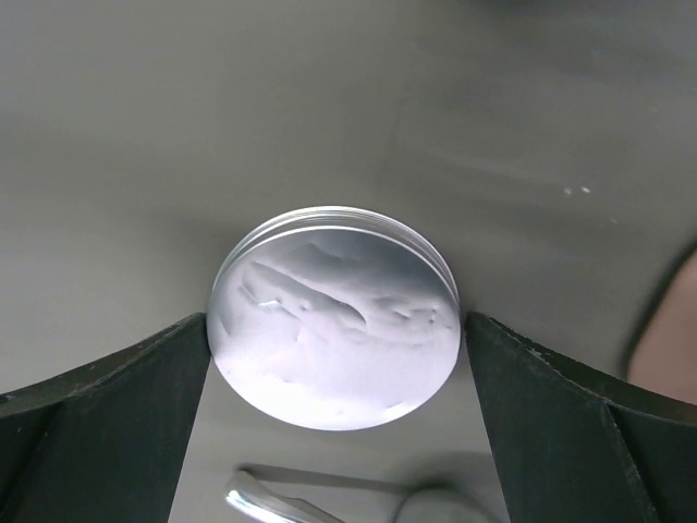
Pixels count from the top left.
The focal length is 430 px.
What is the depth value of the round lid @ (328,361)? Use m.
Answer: about 0.139 metres
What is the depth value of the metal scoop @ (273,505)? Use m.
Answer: about 0.179 metres
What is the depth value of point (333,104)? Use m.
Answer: about 0.116 metres
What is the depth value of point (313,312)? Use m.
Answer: about 0.132 metres
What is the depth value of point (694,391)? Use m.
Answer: about 0.124 metres
